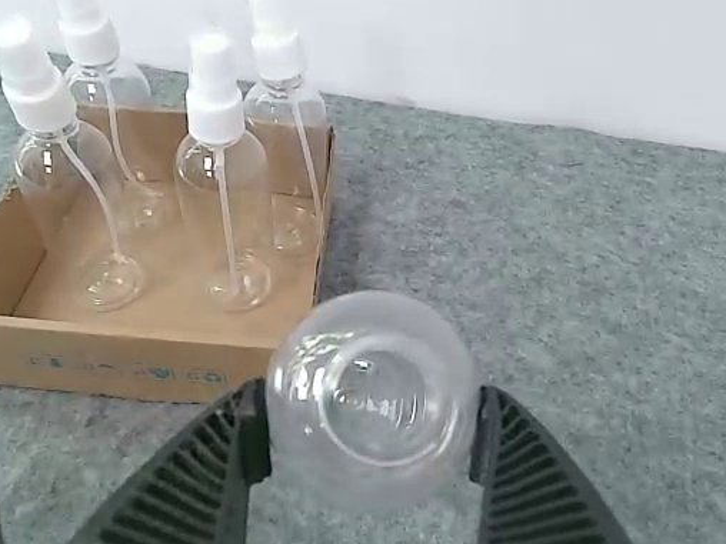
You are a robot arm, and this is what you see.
1. For this image, determine the depth of the surface at 415,176.
Maybe 42 cm.
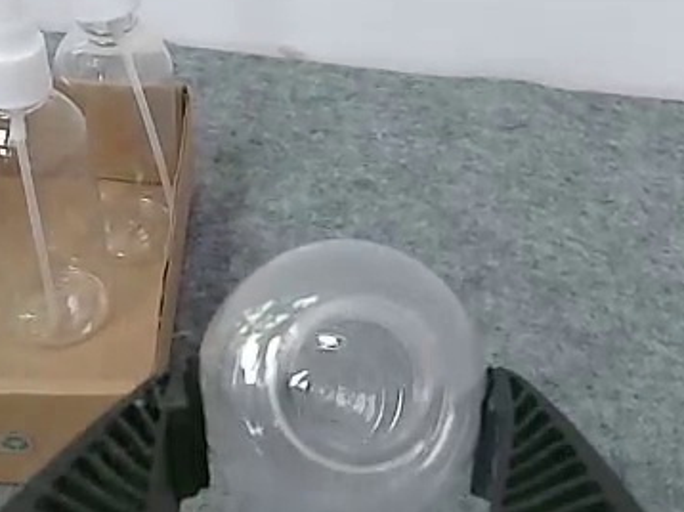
2. For this image, determine the depth of the surface at 501,237.
Maybe 38 cm.
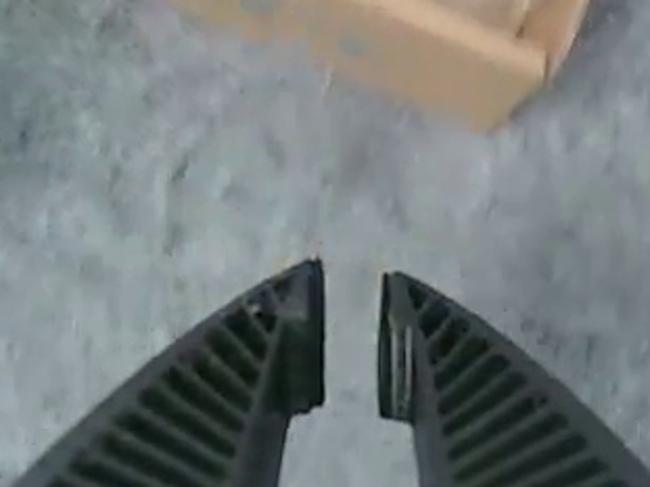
3. For this image, determine the depth of the surface at 276,406.
Maybe 12 cm.
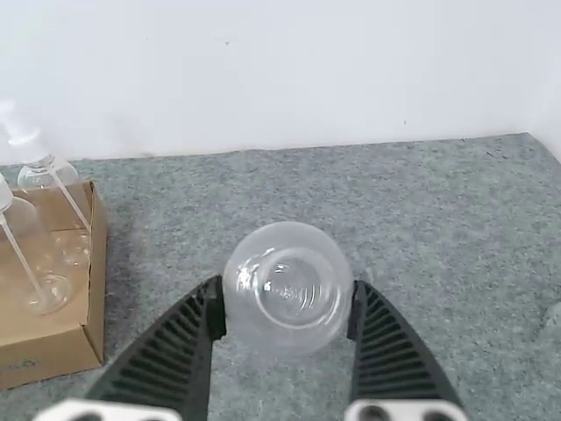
4. For this image, determine the depth of the surface at 153,244.
Maybe 37 cm.
